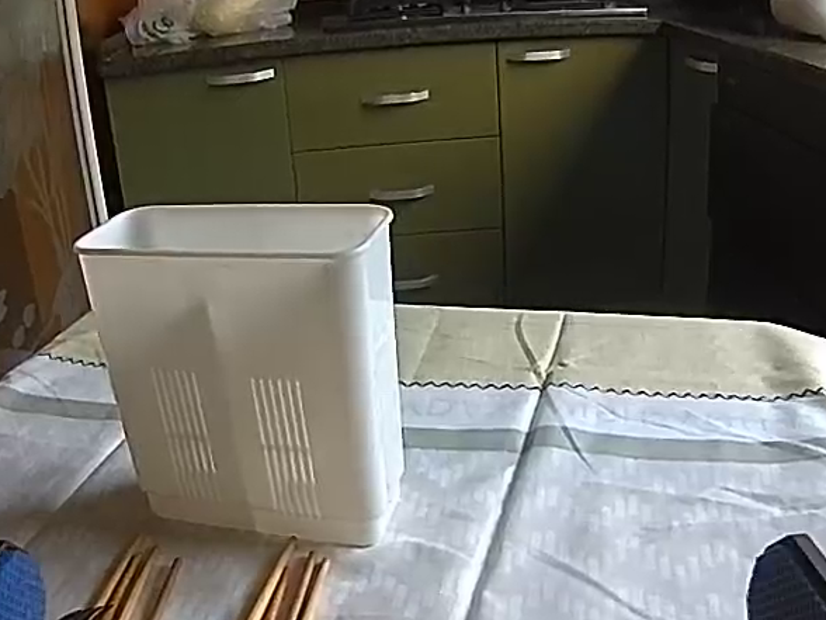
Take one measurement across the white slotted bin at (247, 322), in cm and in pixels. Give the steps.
Real span ~ 16.3 cm
Edge pixels: (232, 206), (247, 527)
Span in pixels = sqrt((247 - 232)**2 + (527 - 206)**2) = 321 px
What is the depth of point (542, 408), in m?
0.53
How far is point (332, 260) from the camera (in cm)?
35.3
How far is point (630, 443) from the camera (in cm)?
48.4
